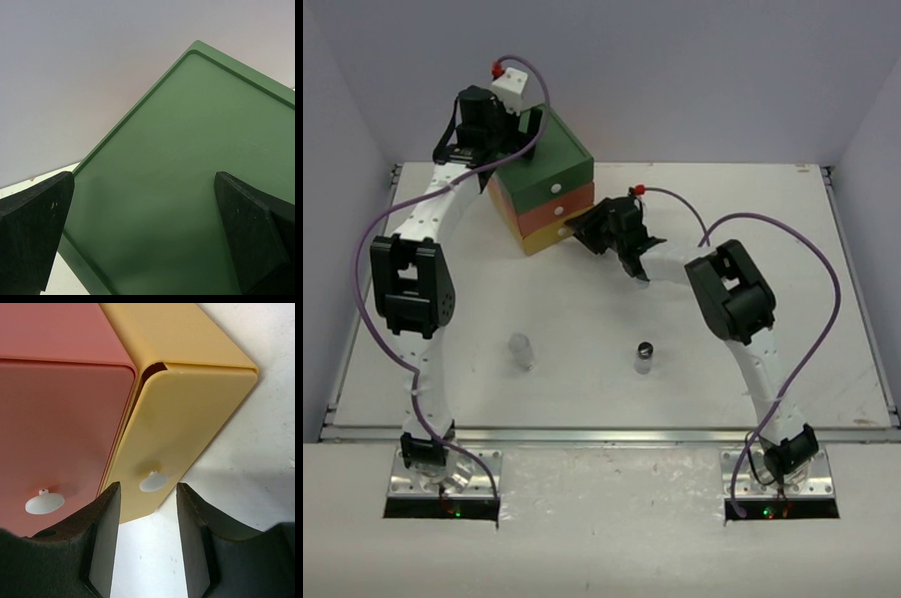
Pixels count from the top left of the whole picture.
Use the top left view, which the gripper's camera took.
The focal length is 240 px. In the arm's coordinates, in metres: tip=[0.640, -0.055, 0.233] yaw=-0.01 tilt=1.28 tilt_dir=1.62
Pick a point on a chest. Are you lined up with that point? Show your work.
Chest: pixel (201, 172)
Where the gripper would land if lowered vertically: (146, 179)
Error right in the image: about 0.035 m
Error up in the image: about 0.002 m
Image right, in the arm's axes = (cos(yaw), sin(yaw)) = (cos(-0.01), sin(-0.01)) = (1.000, -0.010)
Image up, in the arm's axes = (-sin(yaw), cos(yaw)) = (0.010, 1.000)
Move = error right * image right + error up * image up = 0.035 * (1.000, -0.010) + 0.002 * (0.010, 1.000) = (0.035, 0.002) m
Target = tip + move = (0.640, -0.055) + (0.035, 0.002) = (0.675, -0.053) m
Distance to move = sqrt(0.035^2 + 0.002^2) = 0.035 m
Lined up (within 0.02 m)? 0.035 >= 0.02, so no
